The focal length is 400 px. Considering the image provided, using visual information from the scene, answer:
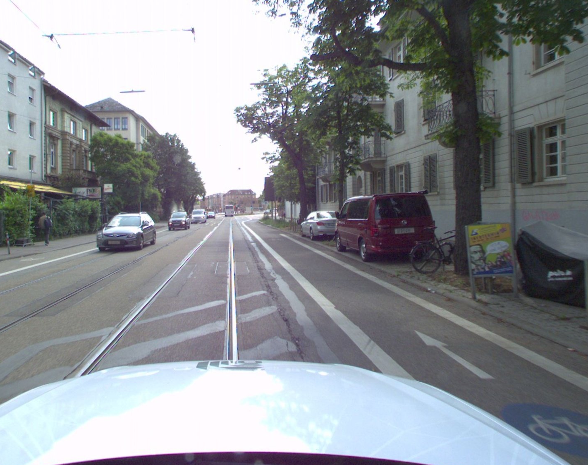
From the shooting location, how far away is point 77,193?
32.5 metres

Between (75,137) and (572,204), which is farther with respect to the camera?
(75,137)

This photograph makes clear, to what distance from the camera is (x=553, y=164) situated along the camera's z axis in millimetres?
13318

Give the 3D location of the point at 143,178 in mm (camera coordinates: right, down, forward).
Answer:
(-16159, -5610, 40318)

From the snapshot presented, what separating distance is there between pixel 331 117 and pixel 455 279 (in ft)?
33.1

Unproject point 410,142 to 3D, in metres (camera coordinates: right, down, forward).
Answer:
(5.70, -4.57, 21.56)

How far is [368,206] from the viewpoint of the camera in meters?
12.1

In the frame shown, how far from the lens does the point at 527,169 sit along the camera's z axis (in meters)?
13.6

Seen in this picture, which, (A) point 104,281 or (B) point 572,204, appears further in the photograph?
(B) point 572,204

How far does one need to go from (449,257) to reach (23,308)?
870 cm

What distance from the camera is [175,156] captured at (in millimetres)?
65135

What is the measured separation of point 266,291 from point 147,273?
3642mm

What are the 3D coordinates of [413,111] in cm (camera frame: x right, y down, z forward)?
(573, -599, 2107)

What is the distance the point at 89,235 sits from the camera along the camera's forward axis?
27.4 metres

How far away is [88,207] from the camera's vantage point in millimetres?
27259

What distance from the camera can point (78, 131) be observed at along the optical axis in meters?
40.2

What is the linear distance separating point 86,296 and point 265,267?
5.02 metres

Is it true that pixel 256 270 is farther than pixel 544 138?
No

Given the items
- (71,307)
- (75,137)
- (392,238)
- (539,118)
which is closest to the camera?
(71,307)

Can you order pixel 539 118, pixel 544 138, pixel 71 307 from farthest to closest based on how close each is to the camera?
pixel 544 138
pixel 539 118
pixel 71 307

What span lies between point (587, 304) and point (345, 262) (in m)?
6.15

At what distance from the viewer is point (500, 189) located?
15.1 m

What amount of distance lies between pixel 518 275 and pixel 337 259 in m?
5.89
